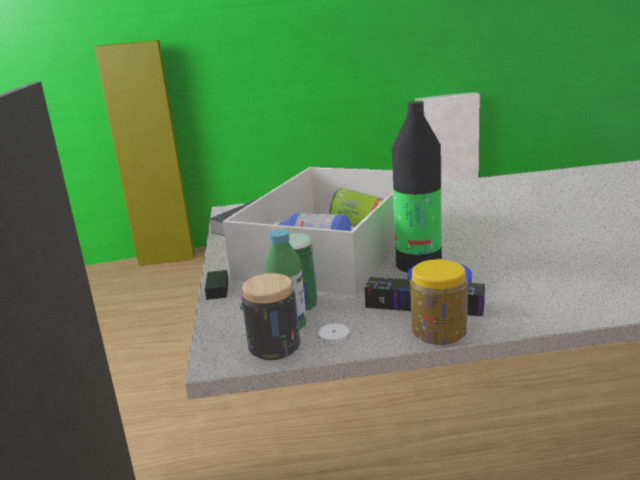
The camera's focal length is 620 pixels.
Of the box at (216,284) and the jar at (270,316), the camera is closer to the jar.
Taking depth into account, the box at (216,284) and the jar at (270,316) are 271 millimetres apart.
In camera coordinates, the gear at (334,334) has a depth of 952 millimetres.
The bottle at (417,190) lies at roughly 1094 millimetres from the camera.
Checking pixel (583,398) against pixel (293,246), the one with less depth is pixel (293,246).
